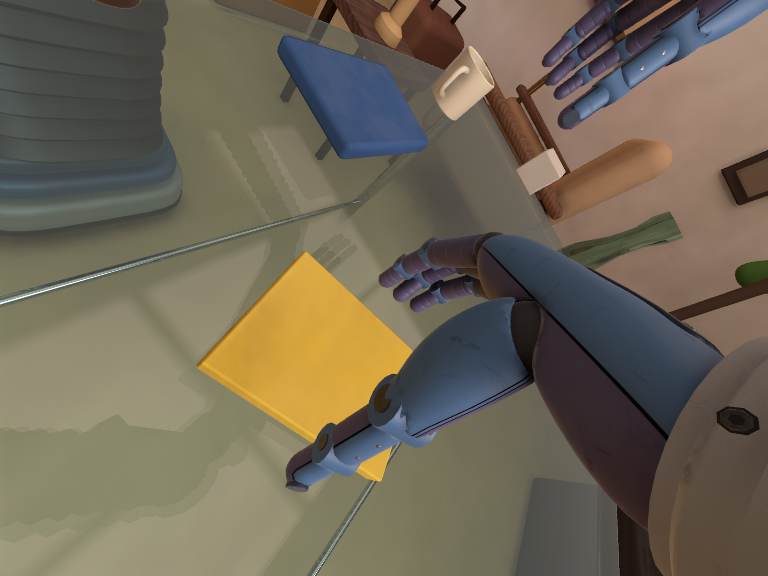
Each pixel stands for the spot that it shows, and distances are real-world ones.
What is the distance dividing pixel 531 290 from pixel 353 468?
4.03 inches

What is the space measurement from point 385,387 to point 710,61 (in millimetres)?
3362

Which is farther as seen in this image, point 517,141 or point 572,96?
point 572,96

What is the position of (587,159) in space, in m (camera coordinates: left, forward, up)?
(-1.846, 2.535, 1.166)

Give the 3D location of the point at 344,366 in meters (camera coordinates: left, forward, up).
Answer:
(0.030, 0.215, -0.061)

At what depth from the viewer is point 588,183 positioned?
1283 mm

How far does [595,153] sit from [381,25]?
7.765 ft

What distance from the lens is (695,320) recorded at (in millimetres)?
2561

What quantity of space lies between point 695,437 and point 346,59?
458 millimetres

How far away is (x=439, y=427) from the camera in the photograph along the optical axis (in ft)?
0.315

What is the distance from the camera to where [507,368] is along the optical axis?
3.13 inches

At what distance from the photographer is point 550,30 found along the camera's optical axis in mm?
2339

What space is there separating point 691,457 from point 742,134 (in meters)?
3.390

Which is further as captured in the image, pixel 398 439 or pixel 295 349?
pixel 295 349

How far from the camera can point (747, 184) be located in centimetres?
204.0

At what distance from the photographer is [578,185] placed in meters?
1.315

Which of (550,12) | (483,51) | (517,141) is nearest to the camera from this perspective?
(517,141)

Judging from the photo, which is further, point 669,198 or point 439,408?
point 669,198

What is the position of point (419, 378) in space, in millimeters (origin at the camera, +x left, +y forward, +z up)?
(-12, 93, -30)

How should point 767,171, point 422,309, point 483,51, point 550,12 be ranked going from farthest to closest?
point 483,51, point 550,12, point 767,171, point 422,309

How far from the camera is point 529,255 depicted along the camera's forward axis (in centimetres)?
9.7

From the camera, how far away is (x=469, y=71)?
53.5cm

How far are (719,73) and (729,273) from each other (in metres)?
1.520
